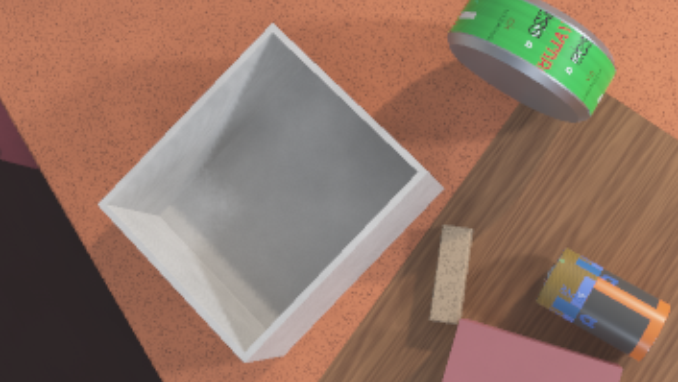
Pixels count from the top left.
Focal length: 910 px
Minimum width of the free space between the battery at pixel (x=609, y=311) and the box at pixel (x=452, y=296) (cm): 4.0
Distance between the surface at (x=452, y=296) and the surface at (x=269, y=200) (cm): 12.0
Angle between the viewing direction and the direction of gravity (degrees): 15
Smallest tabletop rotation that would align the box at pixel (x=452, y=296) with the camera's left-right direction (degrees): 81
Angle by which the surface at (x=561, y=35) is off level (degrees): 20
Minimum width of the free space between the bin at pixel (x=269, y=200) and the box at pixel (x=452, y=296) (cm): 1.5
